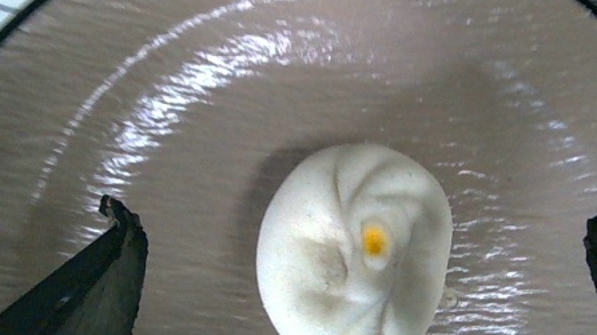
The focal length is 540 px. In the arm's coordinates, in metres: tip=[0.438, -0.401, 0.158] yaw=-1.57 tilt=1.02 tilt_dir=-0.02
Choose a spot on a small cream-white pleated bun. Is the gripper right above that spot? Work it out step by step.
Small cream-white pleated bun: at (355, 262)
Spot straight below the gripper: (343, 267)
Gap right in the picture ≈ 0.003 m
Gap up in the picture ≈ 0.002 m
Picture right, in the arm's axes = (cos(yaw), sin(yaw)) = (cos(-1.57), sin(-1.57)) = (0.001, -1.000)
Picture up, in the arm's axes = (-sin(yaw), cos(yaw)) = (1.000, 0.001)
Move = gap right * picture right + gap up * picture up = 0.003 * (0.001, -1.000) + 0.002 * (1.000, 0.001) = (0.002, -0.003) m
Target = tip + move = (0.438, -0.401) + (0.002, -0.003) = (0.440, -0.404) m
Length of the move = sqrt(0.002^2 + (-0.003)^2) = 0.004 m
Lined up (within 0.02 m)? 0.004 < 0.02, so yes
